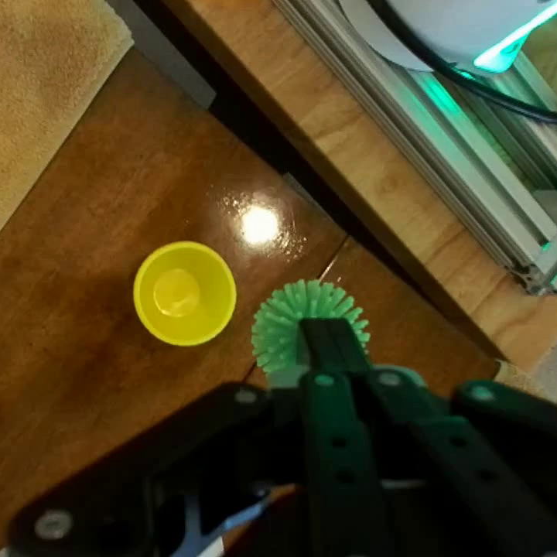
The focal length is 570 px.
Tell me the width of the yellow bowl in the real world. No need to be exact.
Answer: Approx. 60 millimetres.
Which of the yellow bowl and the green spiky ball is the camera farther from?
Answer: The yellow bowl.
